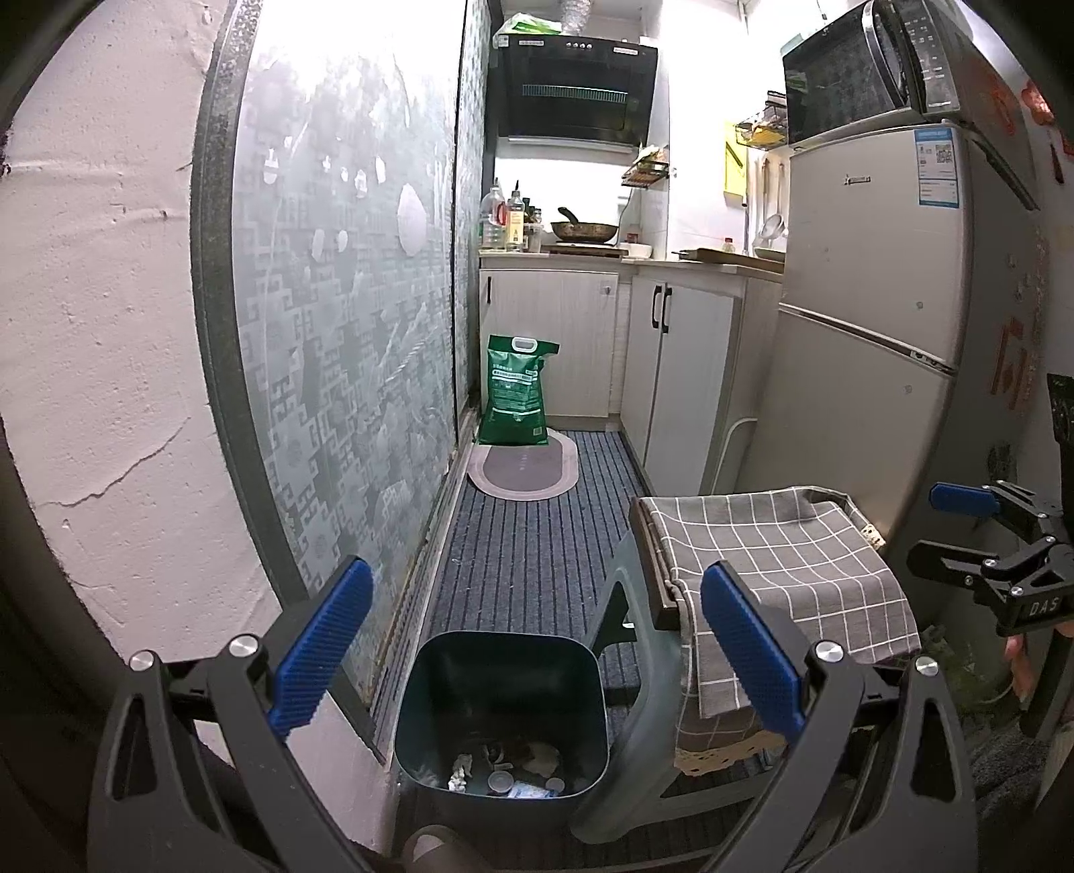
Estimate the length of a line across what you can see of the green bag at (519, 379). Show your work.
Real span ~ 42.5 cm
Endpoints: (513, 445), (524, 337)
Span in pixels = sqrt((524 - 513)**2 + (445 - 337)**2) = 109 px
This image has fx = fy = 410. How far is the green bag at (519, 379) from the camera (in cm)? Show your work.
Distance from the camera = focal length * real span / span in pixels = 410 * 42.5 / 109 = 159.9 cm
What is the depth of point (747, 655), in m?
0.08
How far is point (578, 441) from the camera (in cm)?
168.1
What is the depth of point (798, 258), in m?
0.55
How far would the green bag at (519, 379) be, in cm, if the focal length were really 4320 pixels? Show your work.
Distance from the camera = focal length * real span / span in pixels = 4320 * 42.5 / 109 = 1684.4 cm
